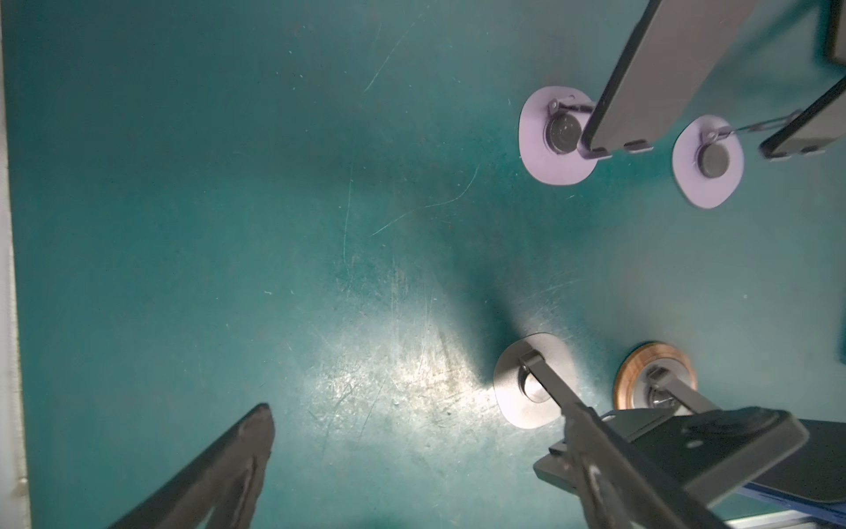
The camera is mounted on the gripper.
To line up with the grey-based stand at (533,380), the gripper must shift right.
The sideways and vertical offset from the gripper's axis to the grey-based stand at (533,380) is 10 cm to the right and 13 cm down.
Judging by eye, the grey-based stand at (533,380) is 27 cm from the camera.
